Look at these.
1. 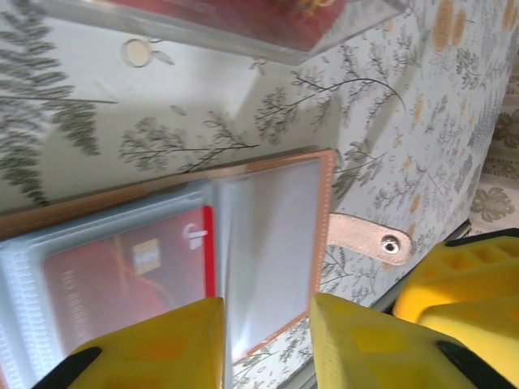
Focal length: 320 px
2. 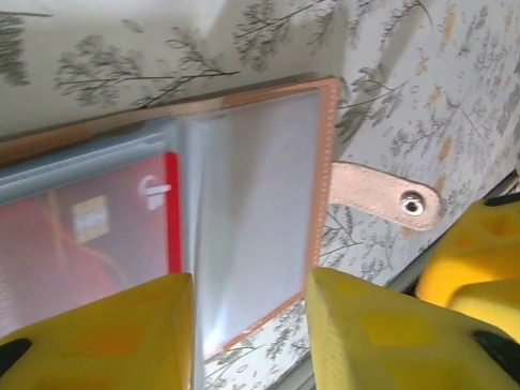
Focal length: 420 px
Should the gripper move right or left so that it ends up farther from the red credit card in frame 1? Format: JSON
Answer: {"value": "right"}
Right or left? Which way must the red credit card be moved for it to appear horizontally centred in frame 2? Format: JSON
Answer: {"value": "right"}
